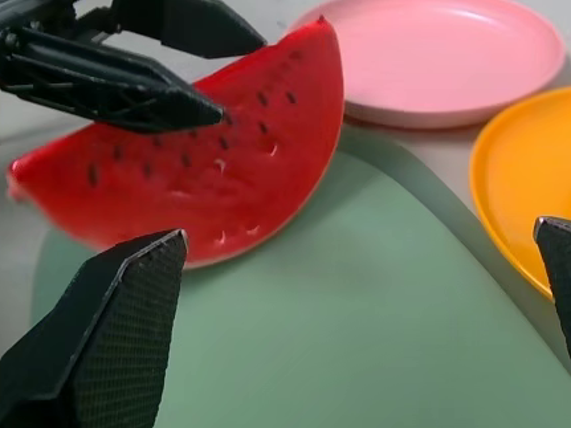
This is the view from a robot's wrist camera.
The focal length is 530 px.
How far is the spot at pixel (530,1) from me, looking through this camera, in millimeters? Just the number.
440
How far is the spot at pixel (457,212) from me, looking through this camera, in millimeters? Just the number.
258
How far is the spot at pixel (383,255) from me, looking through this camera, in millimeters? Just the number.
244
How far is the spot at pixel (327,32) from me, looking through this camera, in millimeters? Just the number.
242
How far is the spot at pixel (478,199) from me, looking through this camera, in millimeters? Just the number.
242
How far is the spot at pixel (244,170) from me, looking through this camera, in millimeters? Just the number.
238
